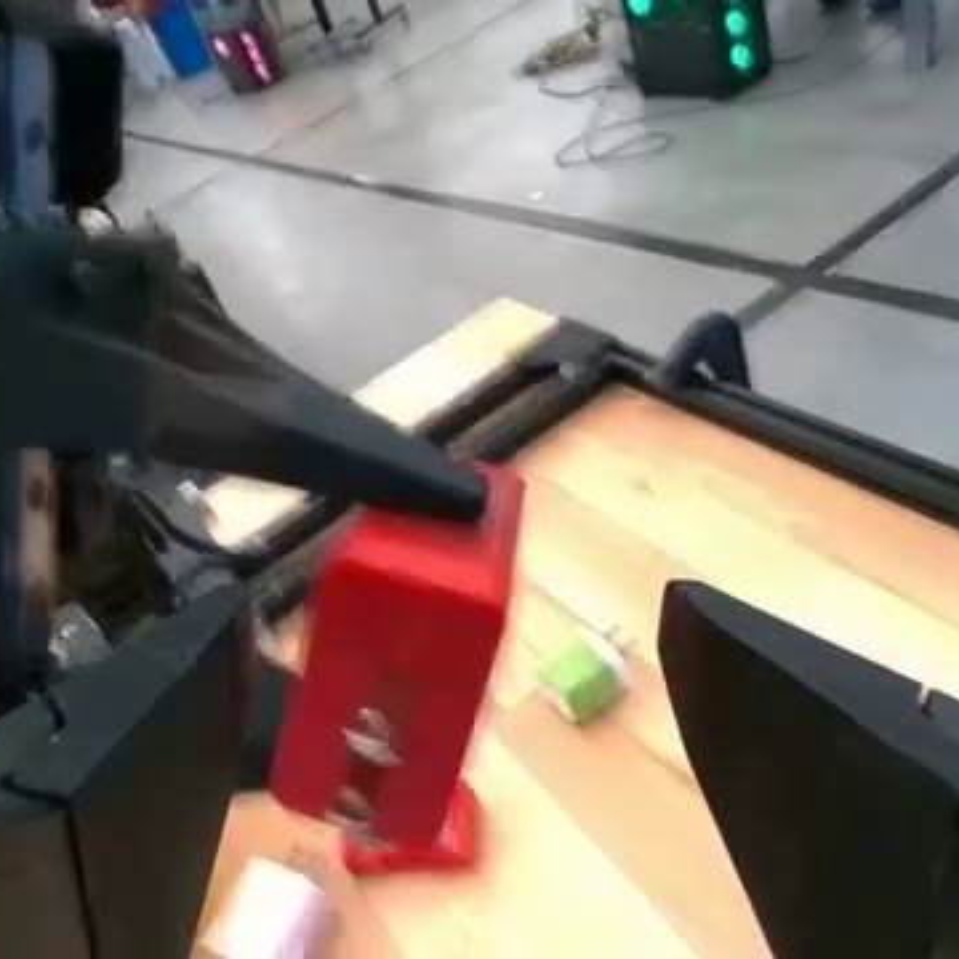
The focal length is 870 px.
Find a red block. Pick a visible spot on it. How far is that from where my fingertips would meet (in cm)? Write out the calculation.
Where the fingertips would meet: pixel (469, 621), depth ≈ 10.9 cm
Red block: pixel (416, 576), depth ≈ 11.9 cm
Ahead = object depth − fingertip depth = 11.9 − 10.9 = 1.0 cm
Right of the fingertips ≈ -0.6 cm
Down from the fingertips ≈ -0.4 cm
Straight-line distance = √(ahead² + right² + down²) = √(1.0² + (-0.6)² + (-0.4)²) = 1.2 cm
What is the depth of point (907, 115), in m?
2.550
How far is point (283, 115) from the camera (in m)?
5.179
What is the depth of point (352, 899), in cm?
39.8
